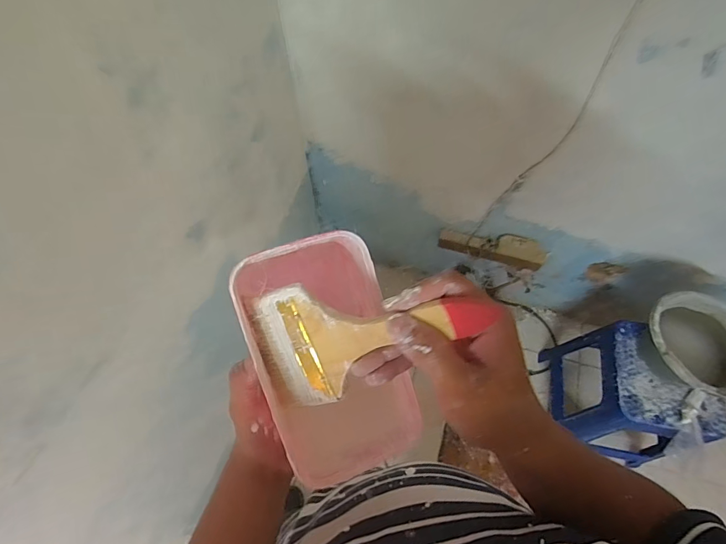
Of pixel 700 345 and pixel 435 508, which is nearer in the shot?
pixel 435 508

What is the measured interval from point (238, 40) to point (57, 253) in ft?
1.584

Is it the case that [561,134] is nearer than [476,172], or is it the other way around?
[561,134]

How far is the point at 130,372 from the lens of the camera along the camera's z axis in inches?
28.36

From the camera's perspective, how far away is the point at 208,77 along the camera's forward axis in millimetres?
713

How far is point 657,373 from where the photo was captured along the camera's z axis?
1.055 meters

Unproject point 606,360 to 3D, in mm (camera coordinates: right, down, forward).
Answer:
(671, 243, 1102)

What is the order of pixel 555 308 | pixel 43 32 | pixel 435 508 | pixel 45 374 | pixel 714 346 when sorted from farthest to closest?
pixel 555 308 > pixel 714 346 > pixel 45 374 > pixel 43 32 > pixel 435 508

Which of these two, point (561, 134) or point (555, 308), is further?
point (555, 308)

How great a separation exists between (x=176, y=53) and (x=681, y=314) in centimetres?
125.6

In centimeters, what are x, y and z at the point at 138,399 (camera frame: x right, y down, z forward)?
(-39.7, 22.6, 76.3)

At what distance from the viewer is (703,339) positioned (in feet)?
3.317

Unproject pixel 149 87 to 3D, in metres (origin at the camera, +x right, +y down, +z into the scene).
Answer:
(-0.294, -0.257, 0.596)

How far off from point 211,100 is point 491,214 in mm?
796

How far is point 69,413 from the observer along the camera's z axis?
628 mm

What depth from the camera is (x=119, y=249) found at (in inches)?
24.69

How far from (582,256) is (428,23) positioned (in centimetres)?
85.2

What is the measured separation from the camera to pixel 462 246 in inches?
52.89

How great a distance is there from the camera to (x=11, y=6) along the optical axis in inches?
16.62

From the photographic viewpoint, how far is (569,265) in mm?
1341

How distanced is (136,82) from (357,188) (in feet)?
2.528

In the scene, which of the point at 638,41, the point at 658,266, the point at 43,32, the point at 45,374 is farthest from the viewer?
the point at 658,266

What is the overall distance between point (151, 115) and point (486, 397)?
0.610 m
